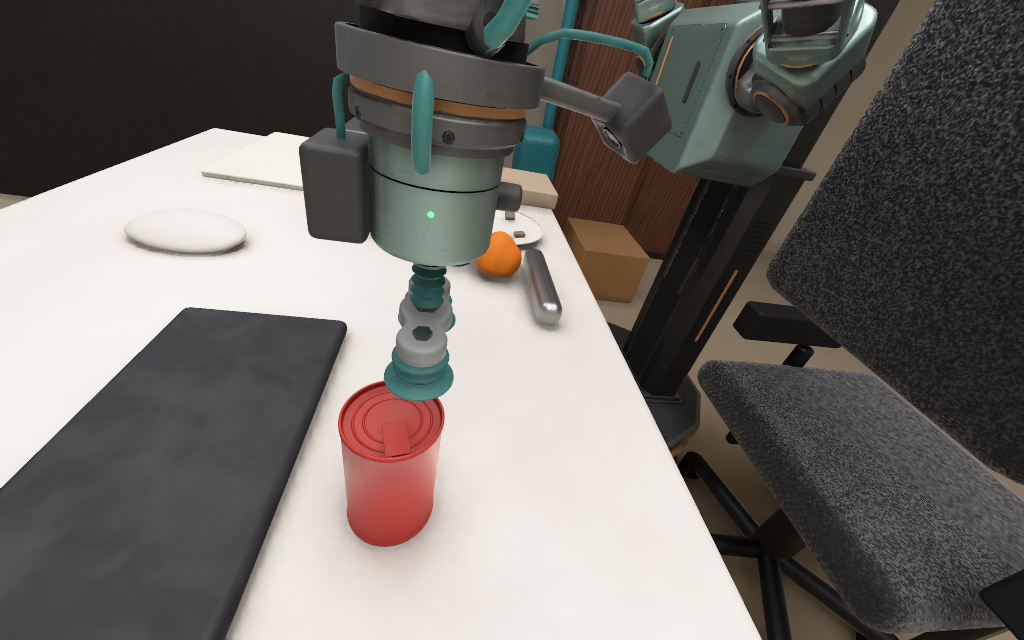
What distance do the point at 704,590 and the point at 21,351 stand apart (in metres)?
0.59

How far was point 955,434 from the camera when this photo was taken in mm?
470

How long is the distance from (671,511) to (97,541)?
0.39 metres

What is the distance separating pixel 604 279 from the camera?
6.610ft

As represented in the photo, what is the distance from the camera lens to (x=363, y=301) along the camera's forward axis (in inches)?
19.32

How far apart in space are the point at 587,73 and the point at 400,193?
7.467 feet

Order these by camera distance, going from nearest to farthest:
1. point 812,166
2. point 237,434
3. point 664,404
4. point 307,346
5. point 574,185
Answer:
point 237,434, point 307,346, point 664,404, point 574,185, point 812,166

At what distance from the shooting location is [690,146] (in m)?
0.71

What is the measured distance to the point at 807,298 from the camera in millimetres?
665

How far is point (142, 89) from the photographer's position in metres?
1.66

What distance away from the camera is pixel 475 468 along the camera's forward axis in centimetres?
33.1

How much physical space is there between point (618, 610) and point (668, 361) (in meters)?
0.88

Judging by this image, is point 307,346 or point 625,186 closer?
point 307,346

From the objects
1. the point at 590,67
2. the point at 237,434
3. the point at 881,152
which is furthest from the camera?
the point at 590,67

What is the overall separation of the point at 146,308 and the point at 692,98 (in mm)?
857

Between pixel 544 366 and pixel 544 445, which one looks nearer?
pixel 544 445

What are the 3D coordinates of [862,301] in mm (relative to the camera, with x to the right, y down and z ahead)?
(516, -27, 577)

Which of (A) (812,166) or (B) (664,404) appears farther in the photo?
(A) (812,166)

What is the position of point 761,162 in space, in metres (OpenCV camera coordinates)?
(0.449, -0.284, 0.706)

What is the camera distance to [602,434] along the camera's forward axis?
0.39 m

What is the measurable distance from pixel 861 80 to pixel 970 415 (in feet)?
10.98

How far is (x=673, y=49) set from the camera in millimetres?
783

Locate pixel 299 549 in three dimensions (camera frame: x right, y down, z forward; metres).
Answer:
(-0.140, 0.151, 0.258)
